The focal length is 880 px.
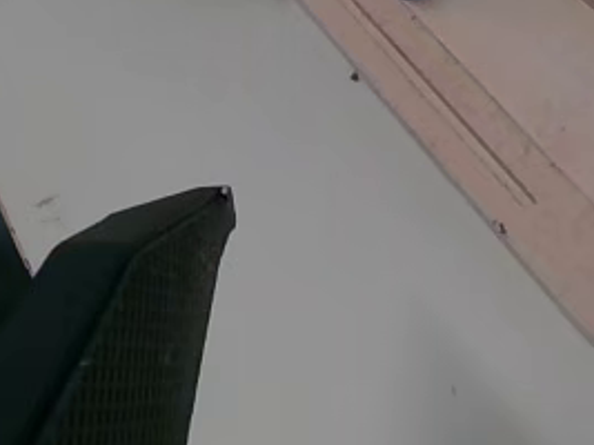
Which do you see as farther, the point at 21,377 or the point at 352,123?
the point at 352,123

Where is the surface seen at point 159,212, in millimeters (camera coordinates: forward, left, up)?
(94, 14, 1)

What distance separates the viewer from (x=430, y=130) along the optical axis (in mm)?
207

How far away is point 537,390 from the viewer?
0.18 meters

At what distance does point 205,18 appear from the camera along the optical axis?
24.6cm

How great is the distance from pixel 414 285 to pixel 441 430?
3.2 cm

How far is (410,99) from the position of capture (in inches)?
8.34

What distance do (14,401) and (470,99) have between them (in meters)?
0.16

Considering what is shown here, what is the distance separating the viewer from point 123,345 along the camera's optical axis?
75 mm

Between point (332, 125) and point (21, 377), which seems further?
point (332, 125)

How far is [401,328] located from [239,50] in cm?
9.0

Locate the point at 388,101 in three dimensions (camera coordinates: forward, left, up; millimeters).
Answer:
(213, -22, 30)

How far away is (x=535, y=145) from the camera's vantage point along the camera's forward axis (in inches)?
7.81

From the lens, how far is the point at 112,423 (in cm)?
7.3

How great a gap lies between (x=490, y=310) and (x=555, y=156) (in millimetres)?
38

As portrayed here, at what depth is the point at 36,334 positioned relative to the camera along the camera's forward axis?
71mm

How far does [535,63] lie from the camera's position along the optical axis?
0.21 metres

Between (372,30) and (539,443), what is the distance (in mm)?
109

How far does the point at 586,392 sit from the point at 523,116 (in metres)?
0.07

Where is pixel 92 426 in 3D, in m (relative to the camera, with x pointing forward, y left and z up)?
(0.069, 0.015, -0.015)
